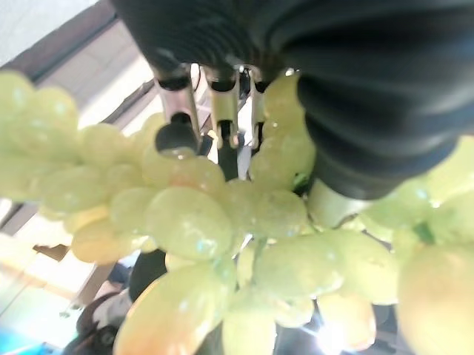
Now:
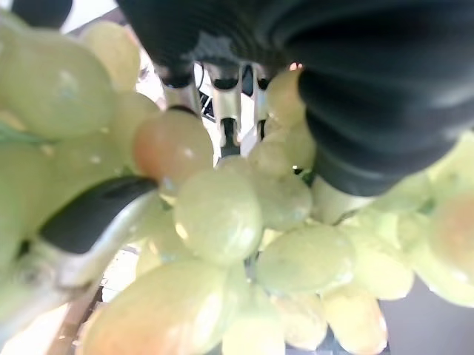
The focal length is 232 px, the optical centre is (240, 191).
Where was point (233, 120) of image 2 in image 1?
on the gripper
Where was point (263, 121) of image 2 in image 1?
on the gripper
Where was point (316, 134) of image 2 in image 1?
on the gripper
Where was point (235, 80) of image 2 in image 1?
on the gripper
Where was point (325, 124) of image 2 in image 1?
on the gripper
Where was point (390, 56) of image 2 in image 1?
on the gripper
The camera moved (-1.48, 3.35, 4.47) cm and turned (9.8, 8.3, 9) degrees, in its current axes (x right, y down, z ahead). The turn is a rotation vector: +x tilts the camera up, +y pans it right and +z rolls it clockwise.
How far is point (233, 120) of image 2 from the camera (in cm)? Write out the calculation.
Same point in image 1: it moves with the camera, so can't triangulate
Depth ≈ 14.2 cm
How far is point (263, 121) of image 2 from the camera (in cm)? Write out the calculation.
Same point in image 1: it moves with the camera, so can't triangulate
Depth ≈ 11.5 cm
